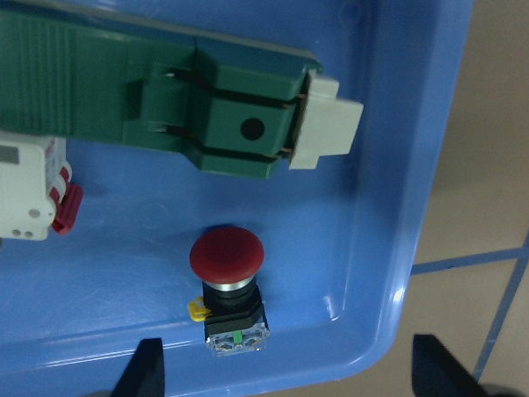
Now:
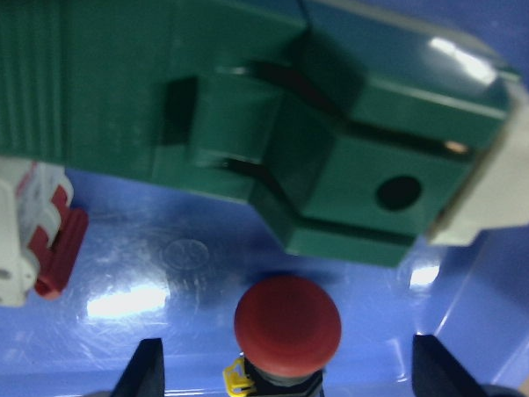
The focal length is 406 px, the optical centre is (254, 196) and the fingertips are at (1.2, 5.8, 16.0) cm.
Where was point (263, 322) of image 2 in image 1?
[208, 254]
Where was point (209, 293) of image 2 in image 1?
[173, 247]
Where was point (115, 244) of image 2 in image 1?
[102, 211]
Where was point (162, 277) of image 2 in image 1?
[137, 235]
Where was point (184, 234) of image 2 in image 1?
[150, 199]
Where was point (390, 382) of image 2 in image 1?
[325, 322]
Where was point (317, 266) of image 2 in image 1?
[247, 218]
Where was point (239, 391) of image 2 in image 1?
[200, 316]
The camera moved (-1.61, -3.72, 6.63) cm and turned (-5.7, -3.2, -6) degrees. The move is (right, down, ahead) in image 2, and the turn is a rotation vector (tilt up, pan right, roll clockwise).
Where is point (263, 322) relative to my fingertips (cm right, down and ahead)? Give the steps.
Same point in image 1: (208, 254)
Lens distortion: small
Corrected for the turn = (208, 254) rotated by (5.7, 3.2, 6) degrees = (227, 209)
Parallax in y = 209 − 322 = -113 px
Pixels from centre = 209 − 196 = 13 px
Depth = (focal length × move down − pixels from centre × move ahead) / parallax = (406 × (-3.72) − 13 × 6.63) / (-113) = (-1510.32 − 86.19) / (-113) = -1596.51 / (-113) = 14.1 cm
Right of the camera = (x − centre x) × depth / focal length = (263 − 254) × 14.1 / 406 = 0.3 cm
Down from the camera = (y − centre y) × depth / focal length = (322 − 196) × 14.1 / 406 = 4.4 cm
Offset = (right, down, depth) − fingertips = (0.3, 4.4, 14.1) − (1.2, 5.8, 16.0) = (-0.9, -1.4, -1.9) cm
Would the fingertips close on that exact spot? maybe
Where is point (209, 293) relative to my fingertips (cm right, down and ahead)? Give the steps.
Same point in image 1: (173, 247)
Lens distortion: small
Corrected for the turn = (173, 247) rotated by (5.7, 3.2, 6) degrees = (194, 199)
Parallax in y = 199 − 293 = -94 px
Pixels from centre = 199 − 196 = 3 px
Depth = (focal length × move down − pixels from centre × move ahead) / parallax = (406 × (-3.72) − 3 × 6.63) / (-94) = (-1510.32 − 19.89) / (-94) = -1530.21 / (-94) = 16.3 cm
Right of the camera = (x − centre x) × depth / focal length = (209 − 254) × 16.3 / 406 = -1.8 cm
Down from the camera = (y − centre y) × depth / focal length = (293 − 196) × 16.3 / 406 = 3.9 cm
Offset = (right, down, depth) − fingertips = (-1.8, 3.9, 16.3) − (1.2, 5.8, 16.0) = (-3.0, -1.9, 0.3) cm
Would the fingertips close on that exact spot? no
